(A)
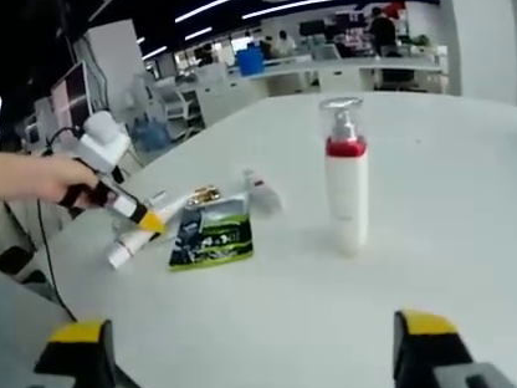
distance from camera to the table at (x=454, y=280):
20.2 centimeters
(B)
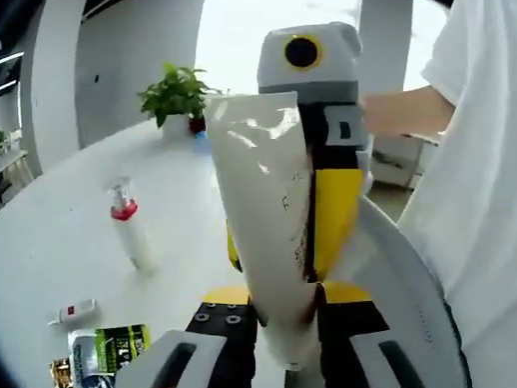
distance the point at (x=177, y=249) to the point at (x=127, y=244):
11.8 centimeters
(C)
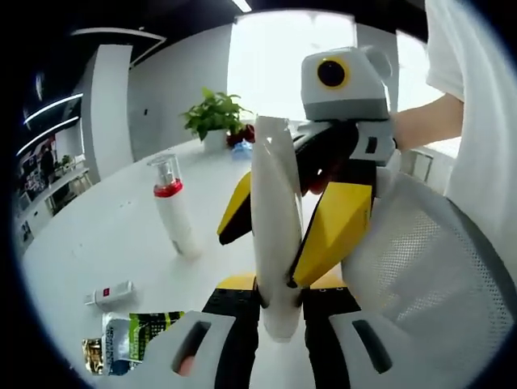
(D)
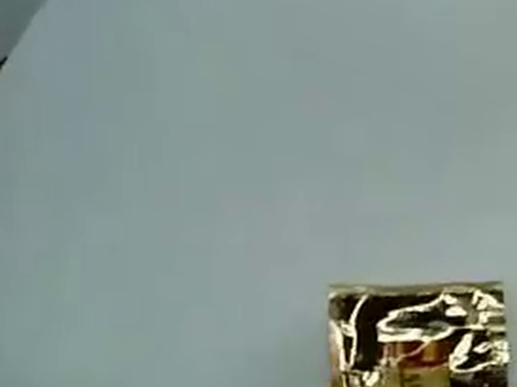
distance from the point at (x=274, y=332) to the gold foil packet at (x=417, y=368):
6.0 centimeters
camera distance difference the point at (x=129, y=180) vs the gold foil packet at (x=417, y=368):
10.5 centimeters
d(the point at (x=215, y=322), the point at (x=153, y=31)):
25.1 centimeters
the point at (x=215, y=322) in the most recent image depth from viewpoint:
16.4 centimeters
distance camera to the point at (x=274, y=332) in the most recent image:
15.5 centimeters
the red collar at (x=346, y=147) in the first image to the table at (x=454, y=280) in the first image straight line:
18.1 centimeters
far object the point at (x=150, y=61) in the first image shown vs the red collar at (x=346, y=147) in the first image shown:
The point at (x=150, y=61) in the first image shown
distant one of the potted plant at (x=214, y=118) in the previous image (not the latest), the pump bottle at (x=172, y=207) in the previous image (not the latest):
The potted plant
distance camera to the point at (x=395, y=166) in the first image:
42.0 centimeters
